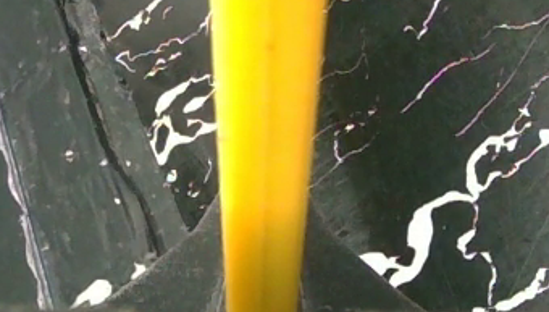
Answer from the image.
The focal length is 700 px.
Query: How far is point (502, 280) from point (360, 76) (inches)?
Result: About 4.7 inches
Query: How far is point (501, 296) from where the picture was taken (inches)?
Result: About 11.8 inches
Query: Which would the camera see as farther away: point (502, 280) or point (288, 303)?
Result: Point (502, 280)
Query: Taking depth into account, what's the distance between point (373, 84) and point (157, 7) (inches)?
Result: About 6.2 inches
